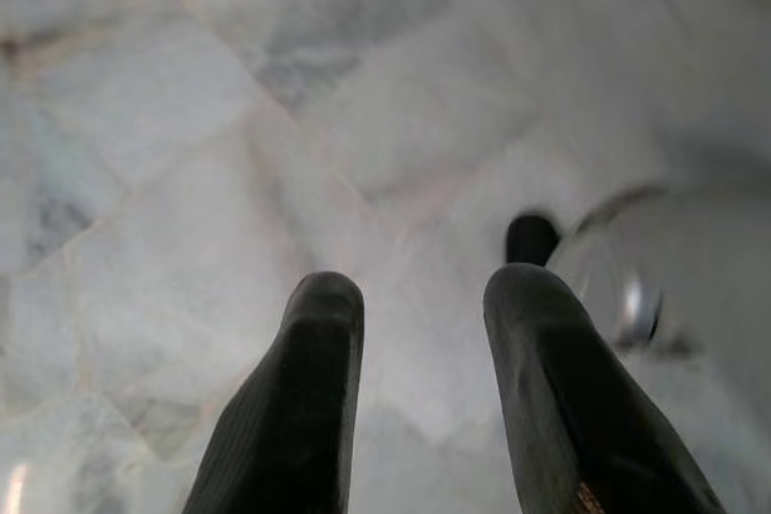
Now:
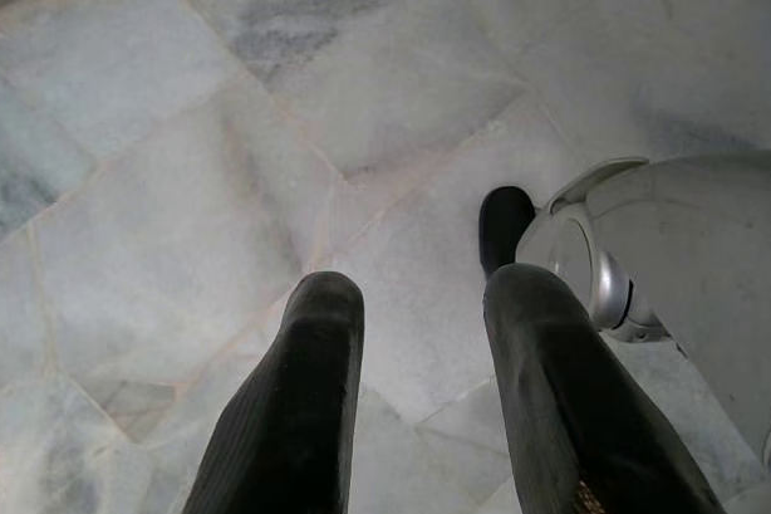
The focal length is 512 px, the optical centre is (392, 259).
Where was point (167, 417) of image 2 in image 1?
[194, 435]
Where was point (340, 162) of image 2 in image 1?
[363, 186]
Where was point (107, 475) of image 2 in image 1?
[136, 492]
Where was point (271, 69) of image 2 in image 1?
[296, 97]
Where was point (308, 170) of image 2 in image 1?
[331, 193]
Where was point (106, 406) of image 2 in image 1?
[136, 423]
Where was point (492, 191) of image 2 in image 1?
[512, 213]
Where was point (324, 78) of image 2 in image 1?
[347, 105]
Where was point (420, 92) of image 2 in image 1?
[440, 117]
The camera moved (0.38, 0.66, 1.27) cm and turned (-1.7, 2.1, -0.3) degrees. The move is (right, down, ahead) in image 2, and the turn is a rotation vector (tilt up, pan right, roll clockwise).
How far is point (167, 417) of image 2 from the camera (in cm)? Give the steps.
Match in image 1: (194, 435)
Lens distortion: small
Without the rotation = (194, 435) rotated by (1.7, -2.1, 0.3) degrees = (173, 420)
Parallax in x = 173 - 167 = 6 px, too small to triangulate
Depth: about 67.9 cm
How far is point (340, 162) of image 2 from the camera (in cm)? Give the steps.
Match in image 1: (363, 186)
Lens distortion: small
Without the rotation = (363, 186) rotated by (1.7, -2.1, 0.3) degrees = (344, 170)
Parallax in y = 170 - 162 = 8 px, too small to triangulate
Depth: about 64.0 cm
